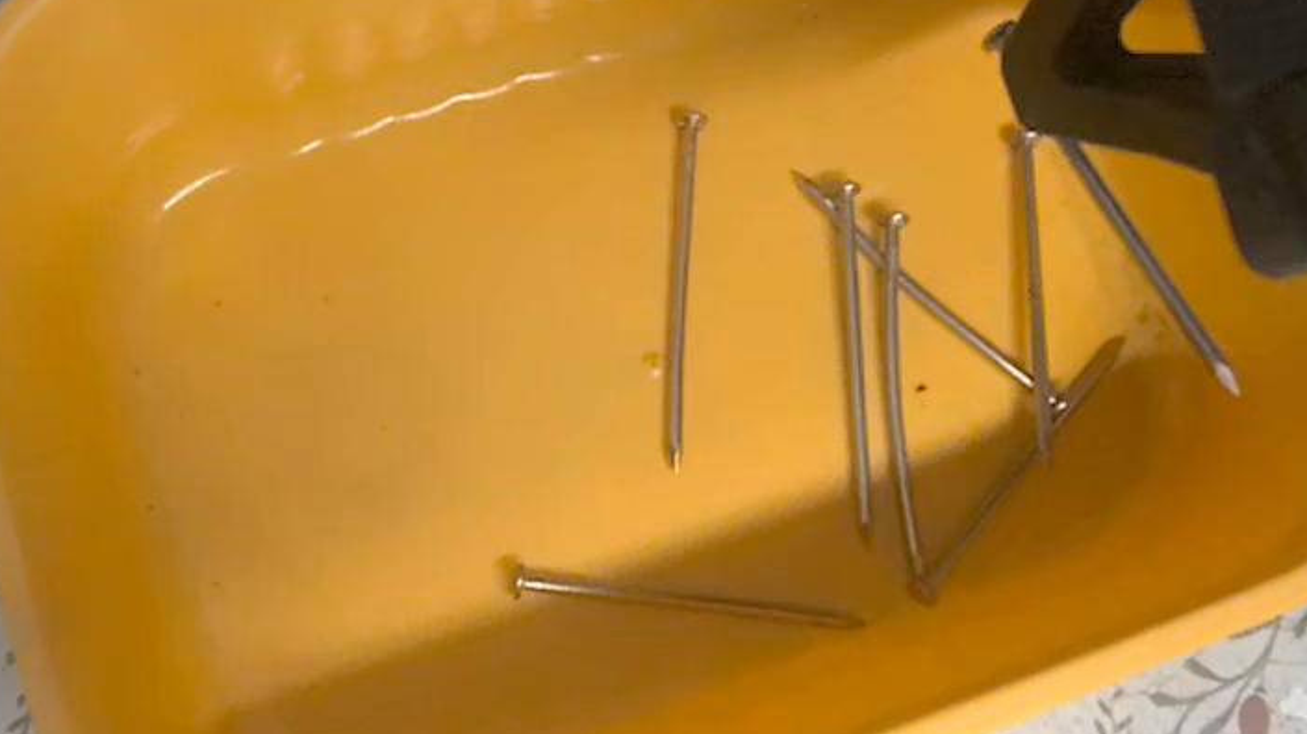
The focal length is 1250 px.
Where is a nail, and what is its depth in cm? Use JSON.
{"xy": [532, 582], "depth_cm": 25.5}
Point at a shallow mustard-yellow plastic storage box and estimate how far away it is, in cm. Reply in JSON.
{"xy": [297, 189], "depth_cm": 26.7}
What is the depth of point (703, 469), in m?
0.264
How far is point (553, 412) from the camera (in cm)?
26.4
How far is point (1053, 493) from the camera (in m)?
0.268
